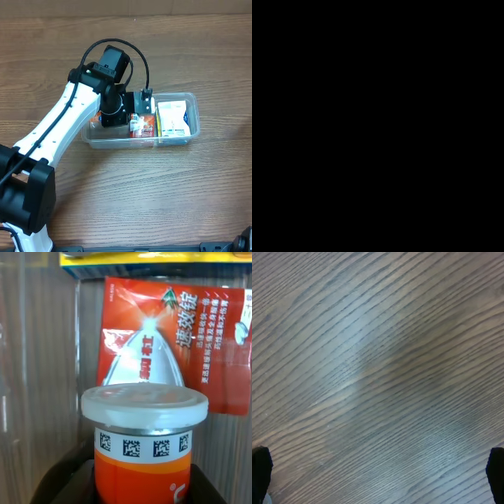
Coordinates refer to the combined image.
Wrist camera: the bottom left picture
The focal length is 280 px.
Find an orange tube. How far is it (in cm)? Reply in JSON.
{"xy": [140, 478], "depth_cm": 7.2}
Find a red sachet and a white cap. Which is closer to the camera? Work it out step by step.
Red sachet: at (212, 333), depth ≈ 15.2 cm
White cap: at (145, 407), depth ≈ 7.1 cm
Depths: 7.1 < 15.2
Answer: white cap
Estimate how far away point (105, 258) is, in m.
0.15
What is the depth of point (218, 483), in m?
0.20
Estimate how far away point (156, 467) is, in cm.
7.2
